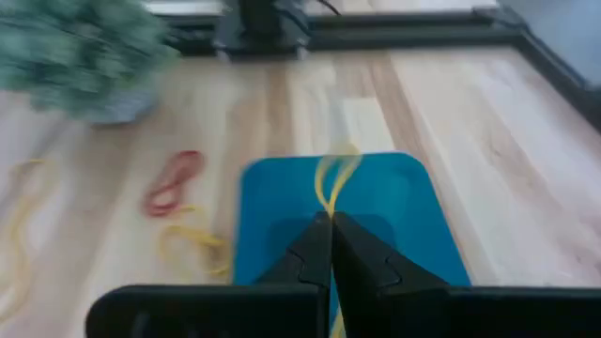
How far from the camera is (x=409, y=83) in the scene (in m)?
0.383

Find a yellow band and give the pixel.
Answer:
[334, 178]

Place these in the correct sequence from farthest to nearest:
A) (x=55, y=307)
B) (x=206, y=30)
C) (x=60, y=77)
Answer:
1. (x=206, y=30)
2. (x=60, y=77)
3. (x=55, y=307)

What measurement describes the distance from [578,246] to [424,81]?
0.235 m

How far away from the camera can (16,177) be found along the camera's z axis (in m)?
0.286

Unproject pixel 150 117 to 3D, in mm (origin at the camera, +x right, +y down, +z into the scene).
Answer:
(-169, -60, 339)

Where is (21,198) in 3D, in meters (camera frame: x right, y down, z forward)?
(-0.252, 0.024, 0.271)

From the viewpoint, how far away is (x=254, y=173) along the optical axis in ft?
0.699

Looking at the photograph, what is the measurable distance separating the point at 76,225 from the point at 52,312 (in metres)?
0.069

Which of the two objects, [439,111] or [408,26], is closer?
[439,111]

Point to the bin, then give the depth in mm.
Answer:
(394, 203), 241 mm

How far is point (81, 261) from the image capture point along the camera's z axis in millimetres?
236

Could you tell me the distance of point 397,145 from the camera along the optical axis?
0.315 meters

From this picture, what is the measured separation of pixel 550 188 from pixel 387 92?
0.191 m

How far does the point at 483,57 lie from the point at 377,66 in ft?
0.504

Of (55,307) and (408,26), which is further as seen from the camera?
(408,26)

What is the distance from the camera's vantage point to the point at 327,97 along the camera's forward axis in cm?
36.4

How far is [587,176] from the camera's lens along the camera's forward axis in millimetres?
291

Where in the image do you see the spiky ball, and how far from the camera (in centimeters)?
(81, 52), 23.8 centimeters

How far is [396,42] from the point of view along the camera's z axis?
1.415ft
